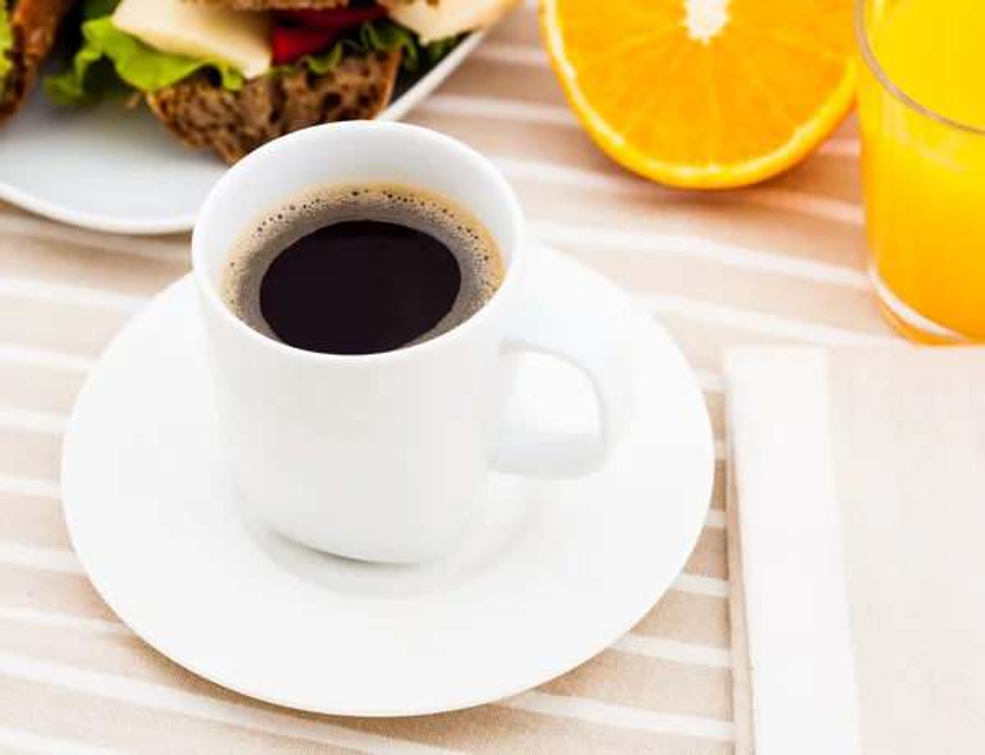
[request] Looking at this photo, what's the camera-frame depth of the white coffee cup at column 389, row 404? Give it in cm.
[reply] Around 38.7 centimeters.
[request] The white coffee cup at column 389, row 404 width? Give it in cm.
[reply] Around 8.3 centimeters.
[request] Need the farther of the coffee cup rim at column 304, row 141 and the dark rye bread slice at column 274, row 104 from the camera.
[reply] The dark rye bread slice.
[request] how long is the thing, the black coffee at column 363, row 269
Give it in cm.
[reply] Around 6.1 centimeters.
